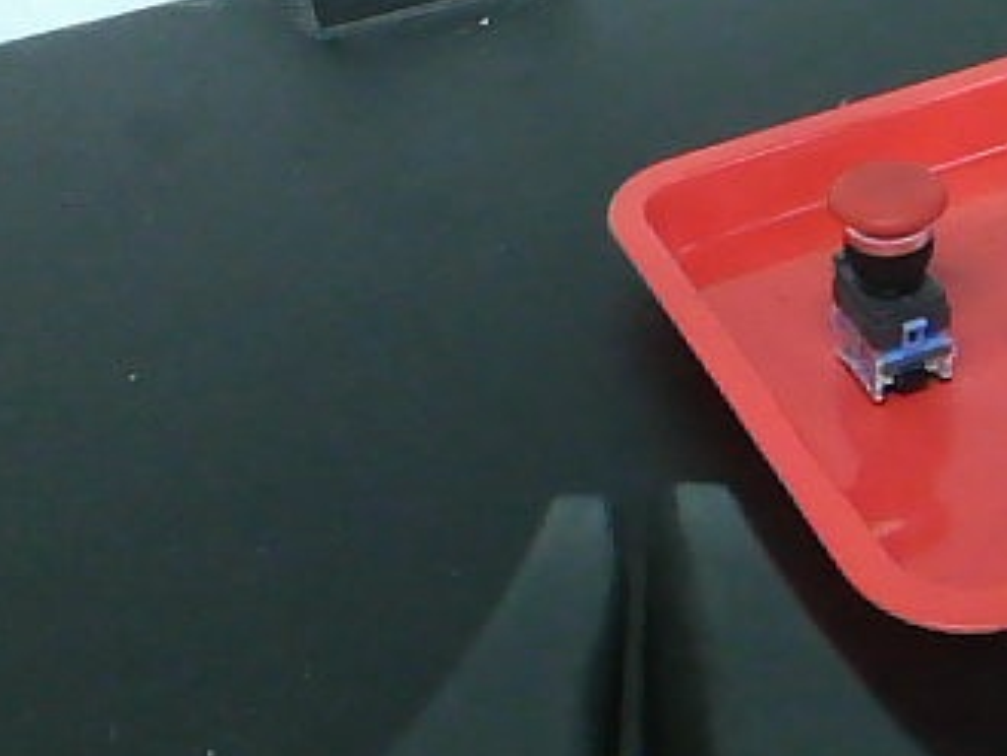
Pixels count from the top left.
### To grasp the red cap @ (886, 205), what opening width is needed?
4 centimetres.

### In this picture, how far from the camera is the red cap @ (886, 205)?
48 centimetres.

